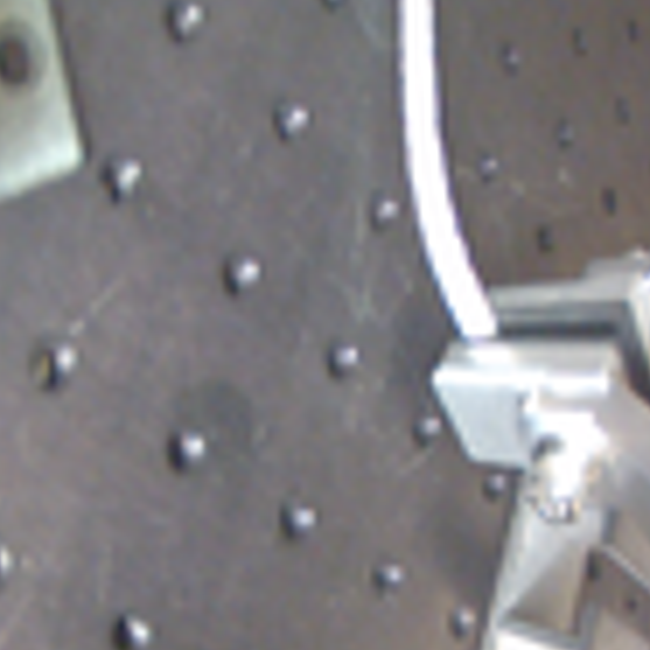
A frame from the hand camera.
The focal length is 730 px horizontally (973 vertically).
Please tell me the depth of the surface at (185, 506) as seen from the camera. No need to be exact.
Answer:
12 centimetres
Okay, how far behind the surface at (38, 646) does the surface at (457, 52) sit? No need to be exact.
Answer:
6 centimetres
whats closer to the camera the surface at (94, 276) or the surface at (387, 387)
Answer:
The surface at (94, 276)
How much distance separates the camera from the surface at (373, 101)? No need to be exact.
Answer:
15 centimetres
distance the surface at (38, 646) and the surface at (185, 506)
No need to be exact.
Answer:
3 centimetres
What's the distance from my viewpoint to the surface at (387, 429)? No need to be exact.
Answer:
15 centimetres
